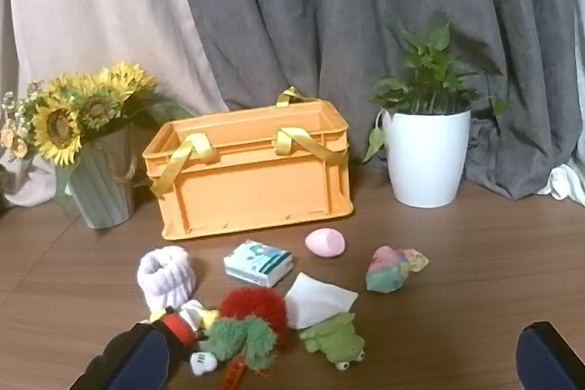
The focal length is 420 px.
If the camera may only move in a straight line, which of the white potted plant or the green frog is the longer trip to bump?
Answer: The white potted plant
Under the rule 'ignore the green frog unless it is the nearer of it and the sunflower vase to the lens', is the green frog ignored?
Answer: No
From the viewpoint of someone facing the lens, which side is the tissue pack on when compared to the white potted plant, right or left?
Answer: Right
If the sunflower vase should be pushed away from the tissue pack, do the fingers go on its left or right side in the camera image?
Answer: Right
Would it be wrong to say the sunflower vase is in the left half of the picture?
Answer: No
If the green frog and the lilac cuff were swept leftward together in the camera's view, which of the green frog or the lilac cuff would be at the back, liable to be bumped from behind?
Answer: The green frog
